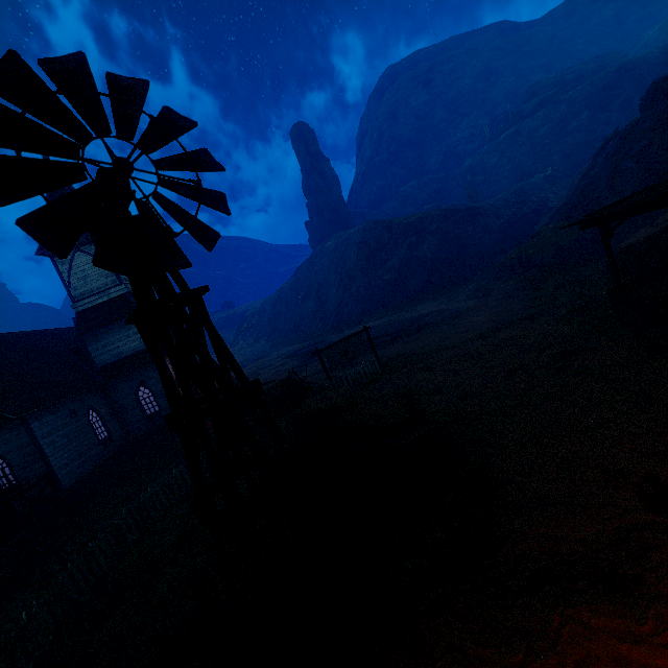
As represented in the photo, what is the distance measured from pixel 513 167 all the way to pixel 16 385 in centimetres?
7178

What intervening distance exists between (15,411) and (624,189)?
36179mm

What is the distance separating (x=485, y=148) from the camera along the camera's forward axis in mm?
67188

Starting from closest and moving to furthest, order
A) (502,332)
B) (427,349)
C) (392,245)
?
(502,332)
(427,349)
(392,245)

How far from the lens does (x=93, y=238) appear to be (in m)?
5.94

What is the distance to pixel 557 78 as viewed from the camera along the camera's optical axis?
59812mm

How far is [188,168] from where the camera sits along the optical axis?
15.6 feet

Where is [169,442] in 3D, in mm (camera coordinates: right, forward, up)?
(-10128, 20578, -6656)

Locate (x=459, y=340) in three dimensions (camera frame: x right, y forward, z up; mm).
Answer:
(6219, 16516, -335)

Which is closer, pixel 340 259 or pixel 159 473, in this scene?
pixel 159 473

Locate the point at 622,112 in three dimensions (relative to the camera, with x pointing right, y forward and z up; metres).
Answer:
(41.10, 47.56, 31.58)

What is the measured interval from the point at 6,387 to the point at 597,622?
21.9 meters

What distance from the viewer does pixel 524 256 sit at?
84.6ft

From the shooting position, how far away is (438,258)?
39875 mm

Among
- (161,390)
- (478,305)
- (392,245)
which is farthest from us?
(392,245)

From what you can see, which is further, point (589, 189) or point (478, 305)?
point (589, 189)

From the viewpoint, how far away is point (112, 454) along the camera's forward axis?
62.3 feet

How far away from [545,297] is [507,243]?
24227mm

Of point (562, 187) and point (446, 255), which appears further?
point (562, 187)

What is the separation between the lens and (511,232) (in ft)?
129

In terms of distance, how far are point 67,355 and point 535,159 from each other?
225ft

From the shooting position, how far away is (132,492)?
1438 centimetres

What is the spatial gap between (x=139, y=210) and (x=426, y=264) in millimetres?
39270
